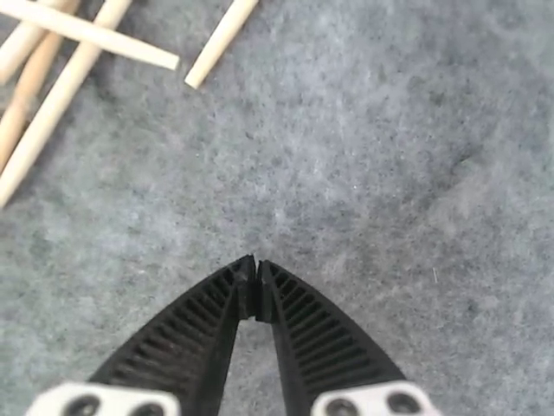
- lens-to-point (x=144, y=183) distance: 12.7 cm
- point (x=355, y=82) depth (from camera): 13.5 cm
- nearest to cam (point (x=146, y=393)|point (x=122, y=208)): Point (x=146, y=393)
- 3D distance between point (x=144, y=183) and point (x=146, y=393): 7.0 cm
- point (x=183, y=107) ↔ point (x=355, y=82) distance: 5.9 cm
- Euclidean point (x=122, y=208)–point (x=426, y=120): 10.9 cm
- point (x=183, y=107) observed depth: 12.7 cm
